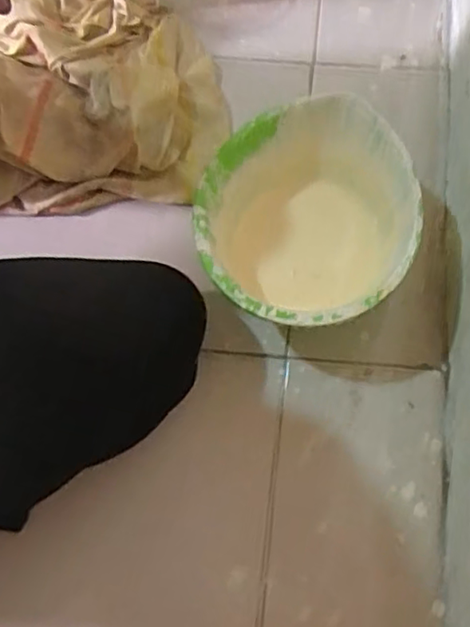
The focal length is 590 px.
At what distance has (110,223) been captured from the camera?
75.8cm

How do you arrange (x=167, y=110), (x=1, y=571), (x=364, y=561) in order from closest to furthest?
1. (x=364, y=561)
2. (x=1, y=571)
3. (x=167, y=110)

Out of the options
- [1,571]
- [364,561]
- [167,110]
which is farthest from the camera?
[167,110]

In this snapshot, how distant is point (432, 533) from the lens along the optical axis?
1.988 ft

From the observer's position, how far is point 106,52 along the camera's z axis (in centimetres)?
81.3

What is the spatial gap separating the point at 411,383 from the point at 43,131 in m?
0.556

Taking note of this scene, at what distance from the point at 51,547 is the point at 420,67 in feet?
2.481

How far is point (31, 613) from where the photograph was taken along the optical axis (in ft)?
2.102

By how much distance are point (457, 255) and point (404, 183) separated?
0.116 m

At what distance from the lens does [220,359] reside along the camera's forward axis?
2.282ft

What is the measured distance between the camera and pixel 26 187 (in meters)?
0.771

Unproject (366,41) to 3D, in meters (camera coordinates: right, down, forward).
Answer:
(0.197, -0.402, 0.868)

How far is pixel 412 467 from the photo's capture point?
2.039 ft

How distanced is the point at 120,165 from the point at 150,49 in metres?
0.178

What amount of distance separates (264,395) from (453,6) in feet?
2.012

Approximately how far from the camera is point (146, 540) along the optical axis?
2.214ft

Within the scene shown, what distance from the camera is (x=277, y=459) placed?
0.644 meters

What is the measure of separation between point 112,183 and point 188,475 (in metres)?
0.365

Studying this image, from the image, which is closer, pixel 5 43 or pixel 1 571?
pixel 1 571

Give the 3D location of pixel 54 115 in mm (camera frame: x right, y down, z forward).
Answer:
(-228, -255, 791)

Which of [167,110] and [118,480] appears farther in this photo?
[167,110]

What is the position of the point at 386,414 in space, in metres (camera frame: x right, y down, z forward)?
(0.169, 0.112, 0.643)
